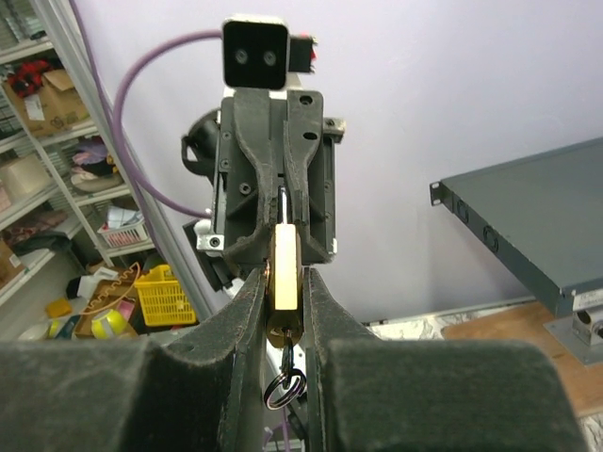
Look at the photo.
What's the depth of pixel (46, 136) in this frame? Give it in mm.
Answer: 2075 mm
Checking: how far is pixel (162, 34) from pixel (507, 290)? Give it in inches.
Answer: 32.4 in
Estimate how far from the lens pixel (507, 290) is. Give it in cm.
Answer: 79.5 cm
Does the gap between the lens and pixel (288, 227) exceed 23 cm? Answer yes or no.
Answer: no
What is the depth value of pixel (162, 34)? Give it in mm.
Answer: 571 mm
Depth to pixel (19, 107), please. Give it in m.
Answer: 1.968 m
